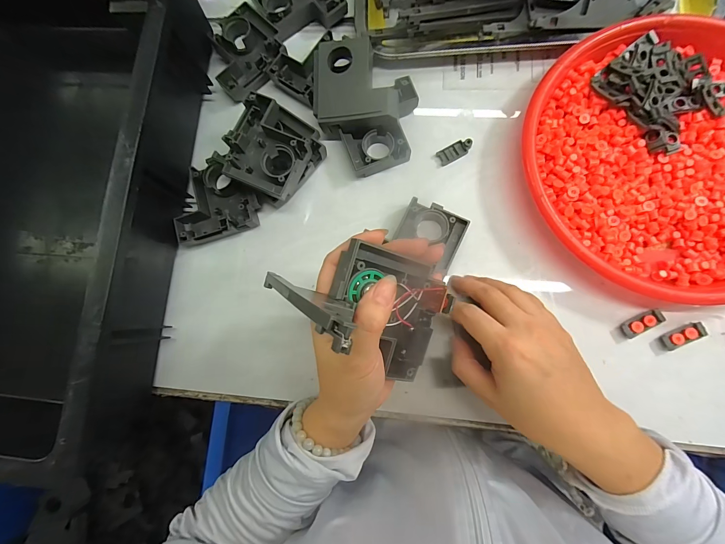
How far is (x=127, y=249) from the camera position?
0.239 m

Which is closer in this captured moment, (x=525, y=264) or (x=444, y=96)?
(x=525, y=264)

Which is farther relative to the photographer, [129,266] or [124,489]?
[124,489]

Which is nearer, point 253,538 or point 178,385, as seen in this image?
point 253,538

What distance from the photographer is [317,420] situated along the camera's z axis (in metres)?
0.226

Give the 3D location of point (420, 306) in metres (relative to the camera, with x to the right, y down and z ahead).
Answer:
(0.041, 0.024, 0.220)

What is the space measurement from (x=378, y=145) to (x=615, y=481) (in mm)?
318

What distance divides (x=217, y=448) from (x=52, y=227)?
300mm

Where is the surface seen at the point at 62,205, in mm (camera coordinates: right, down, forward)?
(-323, -71, 339)

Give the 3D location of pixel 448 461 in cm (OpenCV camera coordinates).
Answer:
(6.4, 14.1, 23.4)

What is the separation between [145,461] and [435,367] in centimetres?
70.5

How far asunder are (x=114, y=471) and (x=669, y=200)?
94.4cm

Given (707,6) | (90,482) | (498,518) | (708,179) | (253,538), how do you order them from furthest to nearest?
(90,482) > (707,6) > (708,179) > (253,538) > (498,518)

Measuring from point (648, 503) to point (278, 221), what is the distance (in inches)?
13.63

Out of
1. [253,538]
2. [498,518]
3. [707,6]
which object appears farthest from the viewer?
[707,6]

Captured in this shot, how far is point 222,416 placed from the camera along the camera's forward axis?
0.377 m

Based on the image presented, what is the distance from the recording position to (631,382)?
27.2cm

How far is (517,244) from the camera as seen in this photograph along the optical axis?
0.977 ft

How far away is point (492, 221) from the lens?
30.3cm

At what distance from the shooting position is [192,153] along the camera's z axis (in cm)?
32.5

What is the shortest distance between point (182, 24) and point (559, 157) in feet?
1.182

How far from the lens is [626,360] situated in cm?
27.4

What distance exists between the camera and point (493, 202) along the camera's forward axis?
0.307 metres
